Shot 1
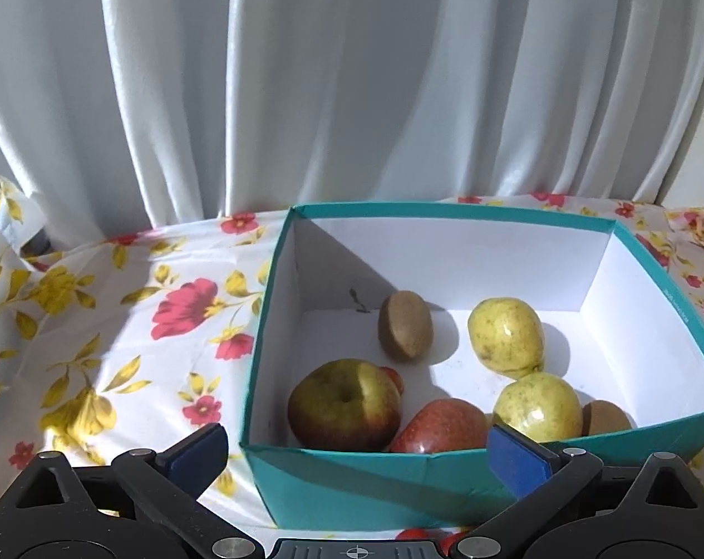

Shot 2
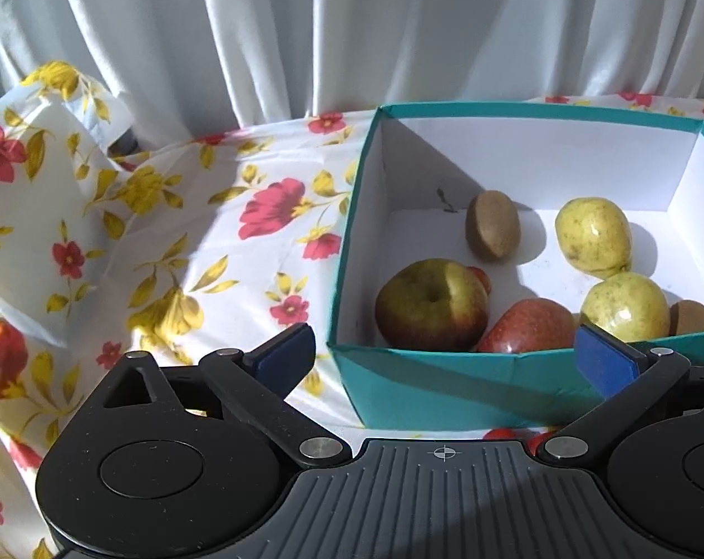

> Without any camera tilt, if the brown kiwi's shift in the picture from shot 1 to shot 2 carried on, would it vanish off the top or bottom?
top
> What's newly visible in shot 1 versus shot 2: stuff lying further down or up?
up
